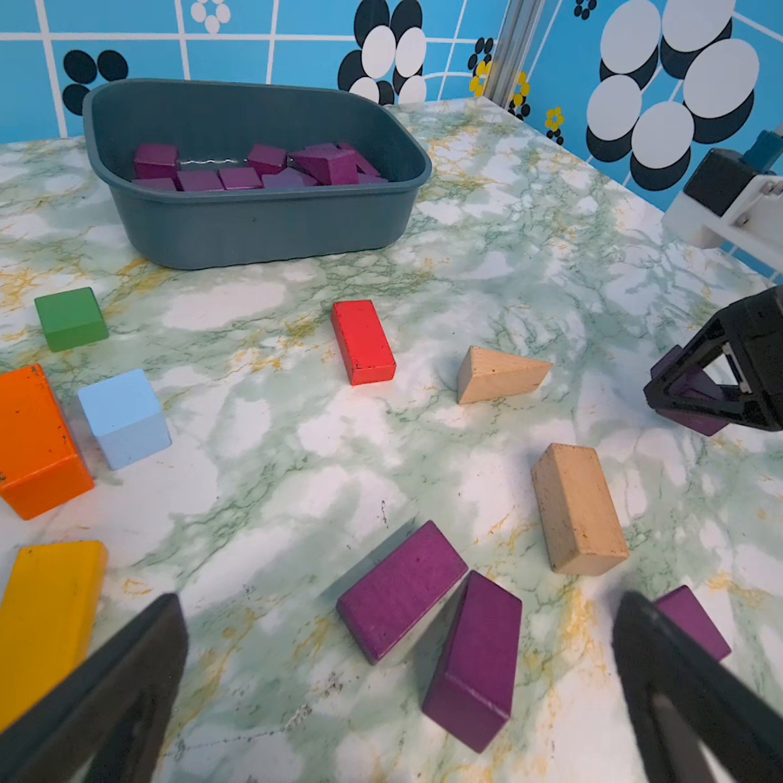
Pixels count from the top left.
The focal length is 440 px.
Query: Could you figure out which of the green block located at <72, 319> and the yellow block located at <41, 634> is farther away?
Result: The green block is deeper.
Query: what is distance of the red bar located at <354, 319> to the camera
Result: It's roughly 31cm from the lens.
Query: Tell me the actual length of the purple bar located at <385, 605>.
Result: close to 6cm
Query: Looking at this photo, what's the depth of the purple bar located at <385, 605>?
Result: Estimated at 20cm.
